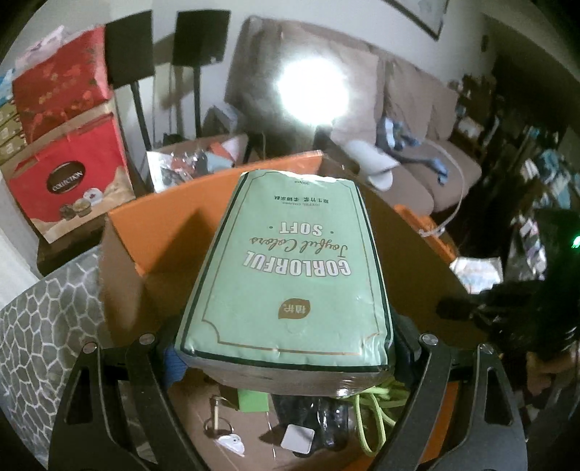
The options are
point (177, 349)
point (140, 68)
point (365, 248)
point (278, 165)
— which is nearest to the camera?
point (177, 349)

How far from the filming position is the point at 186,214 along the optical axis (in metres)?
0.198

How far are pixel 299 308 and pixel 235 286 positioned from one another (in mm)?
25

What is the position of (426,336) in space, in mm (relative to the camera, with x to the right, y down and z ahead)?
(55, 41, 70)

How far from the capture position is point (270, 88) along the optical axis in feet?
2.356

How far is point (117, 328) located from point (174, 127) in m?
1.025

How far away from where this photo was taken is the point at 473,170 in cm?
126.1

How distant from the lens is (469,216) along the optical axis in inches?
60.63

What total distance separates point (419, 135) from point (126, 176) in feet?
5.213

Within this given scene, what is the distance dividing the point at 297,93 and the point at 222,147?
30.2 centimetres

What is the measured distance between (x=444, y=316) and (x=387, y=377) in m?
0.148

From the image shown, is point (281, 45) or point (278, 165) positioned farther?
point (281, 45)

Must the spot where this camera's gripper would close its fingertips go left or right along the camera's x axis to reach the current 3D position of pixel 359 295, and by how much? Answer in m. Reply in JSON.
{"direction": "right", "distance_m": 0.028}

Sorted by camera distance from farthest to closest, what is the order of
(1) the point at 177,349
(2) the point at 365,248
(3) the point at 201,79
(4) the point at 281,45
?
(3) the point at 201,79, (4) the point at 281,45, (2) the point at 365,248, (1) the point at 177,349

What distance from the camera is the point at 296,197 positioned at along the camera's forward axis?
0.400 feet

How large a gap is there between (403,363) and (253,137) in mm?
752

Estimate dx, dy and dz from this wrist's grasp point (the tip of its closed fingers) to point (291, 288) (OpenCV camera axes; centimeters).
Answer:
(0.1, -1.4, -4.8)

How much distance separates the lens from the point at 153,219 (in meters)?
0.176

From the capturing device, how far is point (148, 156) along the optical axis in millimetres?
521

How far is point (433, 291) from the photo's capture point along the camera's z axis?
18.7 cm

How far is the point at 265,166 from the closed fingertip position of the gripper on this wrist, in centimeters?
13.5

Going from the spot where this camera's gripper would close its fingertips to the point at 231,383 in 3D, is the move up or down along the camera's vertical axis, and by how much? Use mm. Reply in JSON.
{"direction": "down", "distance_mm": 39}

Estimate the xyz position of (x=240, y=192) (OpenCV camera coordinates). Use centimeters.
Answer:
(-2.7, -2.3, 12.3)

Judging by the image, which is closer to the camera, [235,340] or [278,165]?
[235,340]

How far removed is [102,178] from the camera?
401mm

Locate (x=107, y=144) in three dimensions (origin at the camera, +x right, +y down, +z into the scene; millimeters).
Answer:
(-412, -206, 357)

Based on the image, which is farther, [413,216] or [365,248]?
[413,216]
